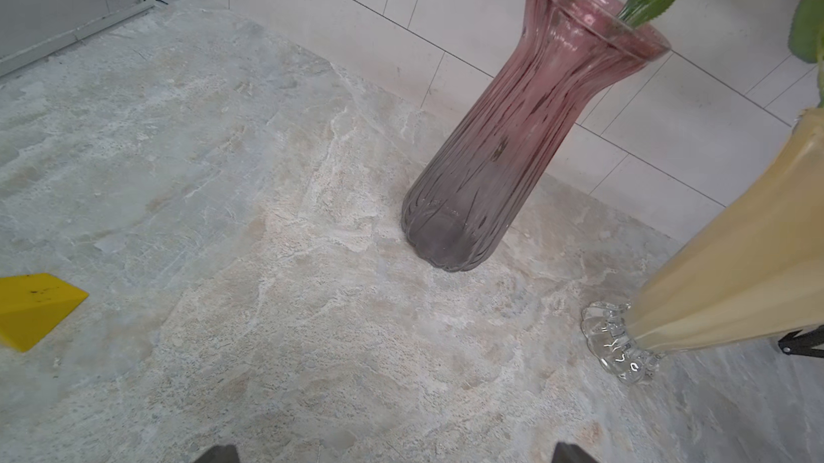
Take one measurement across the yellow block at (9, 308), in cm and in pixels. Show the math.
True size ≈ 3.8 cm
Endpoints: (6, 277), (14, 349)
Size in pixels = √((14 − 6)² + (349 − 277)²) = 72 px
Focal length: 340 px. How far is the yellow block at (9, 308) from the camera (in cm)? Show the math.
Distance = focal length × true size / size in pixels = 340 × 3.8 / 72 = 17.9 cm
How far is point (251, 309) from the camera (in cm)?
24.3
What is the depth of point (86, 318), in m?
0.20
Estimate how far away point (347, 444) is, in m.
0.22
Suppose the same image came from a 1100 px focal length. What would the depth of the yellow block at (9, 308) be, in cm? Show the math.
Distance = focal length × true size / size in pixels = 1100 × 3.8 / 72 = 58.1 cm
